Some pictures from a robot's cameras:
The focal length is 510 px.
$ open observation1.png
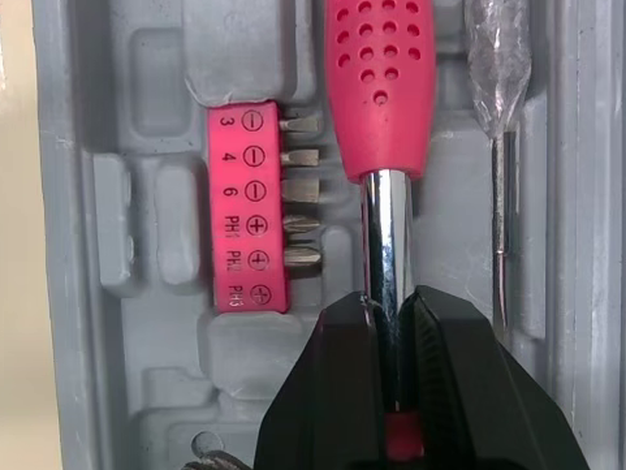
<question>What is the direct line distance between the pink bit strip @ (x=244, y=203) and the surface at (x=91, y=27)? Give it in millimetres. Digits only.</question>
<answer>54</answer>
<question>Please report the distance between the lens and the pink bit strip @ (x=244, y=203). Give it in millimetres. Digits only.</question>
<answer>121</answer>
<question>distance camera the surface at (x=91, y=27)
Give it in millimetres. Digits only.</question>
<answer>124</answer>
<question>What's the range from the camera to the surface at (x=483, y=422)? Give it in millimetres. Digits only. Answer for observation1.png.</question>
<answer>59</answer>
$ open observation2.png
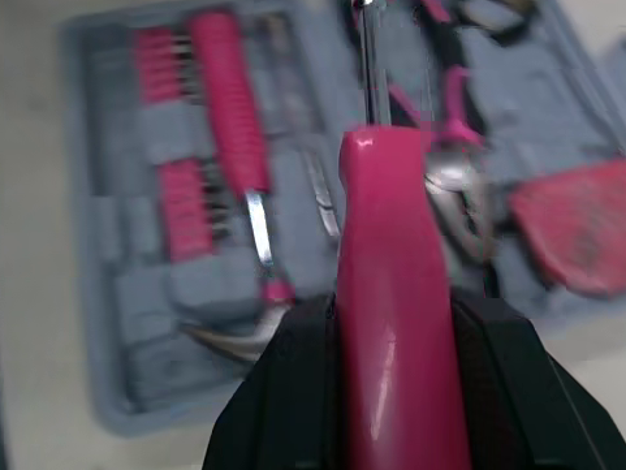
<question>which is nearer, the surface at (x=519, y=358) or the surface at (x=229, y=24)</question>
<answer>surface at (x=519, y=358)</answer>
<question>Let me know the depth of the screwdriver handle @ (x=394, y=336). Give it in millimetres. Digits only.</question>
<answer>78</answer>
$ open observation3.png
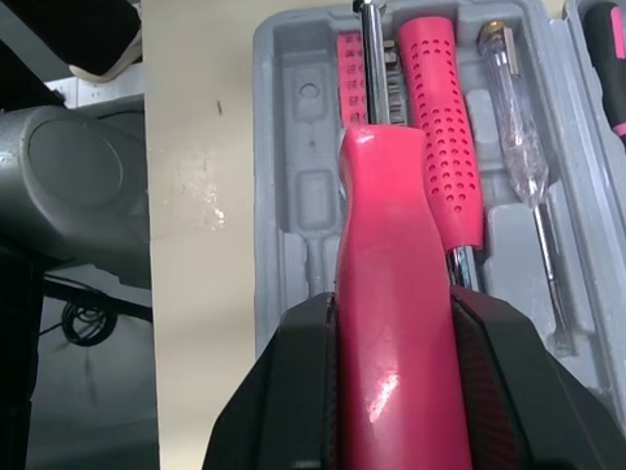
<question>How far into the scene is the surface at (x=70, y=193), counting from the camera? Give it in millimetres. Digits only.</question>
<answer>311</answer>
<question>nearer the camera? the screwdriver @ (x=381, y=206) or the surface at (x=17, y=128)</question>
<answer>screwdriver @ (x=381, y=206)</answer>
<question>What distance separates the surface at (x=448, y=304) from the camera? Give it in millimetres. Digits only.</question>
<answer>85</answer>
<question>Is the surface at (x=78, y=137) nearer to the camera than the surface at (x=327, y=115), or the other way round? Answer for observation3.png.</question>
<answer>surface at (x=327, y=115)</answer>
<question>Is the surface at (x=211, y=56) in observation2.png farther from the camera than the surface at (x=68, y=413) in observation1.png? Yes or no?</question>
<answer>yes</answer>
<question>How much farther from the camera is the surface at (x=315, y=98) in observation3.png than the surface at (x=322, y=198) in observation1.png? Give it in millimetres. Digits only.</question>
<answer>100</answer>
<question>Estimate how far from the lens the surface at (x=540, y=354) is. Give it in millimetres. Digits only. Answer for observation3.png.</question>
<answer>67</answer>
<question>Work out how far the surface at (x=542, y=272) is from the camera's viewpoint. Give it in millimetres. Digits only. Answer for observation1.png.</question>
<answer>118</answer>
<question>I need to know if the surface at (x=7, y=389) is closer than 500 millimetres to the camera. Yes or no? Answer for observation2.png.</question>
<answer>yes</answer>
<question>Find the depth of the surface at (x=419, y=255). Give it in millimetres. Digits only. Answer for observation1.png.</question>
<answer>120</answer>
